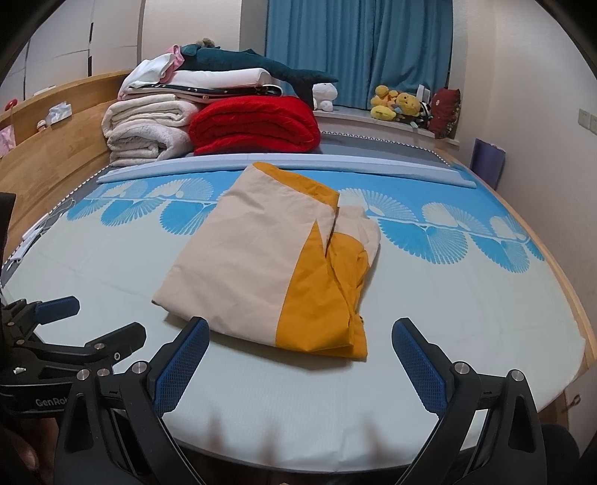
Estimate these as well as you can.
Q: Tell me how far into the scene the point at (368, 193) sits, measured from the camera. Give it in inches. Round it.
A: 26in, roughly.
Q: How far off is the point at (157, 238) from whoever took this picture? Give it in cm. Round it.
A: Approximately 47cm.
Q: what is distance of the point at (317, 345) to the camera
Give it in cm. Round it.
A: 24cm or so.
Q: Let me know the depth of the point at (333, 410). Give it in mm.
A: I'd say 228mm.
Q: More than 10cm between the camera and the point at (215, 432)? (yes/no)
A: Yes.
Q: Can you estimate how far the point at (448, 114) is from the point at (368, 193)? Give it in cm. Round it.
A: About 103cm, straight-line.
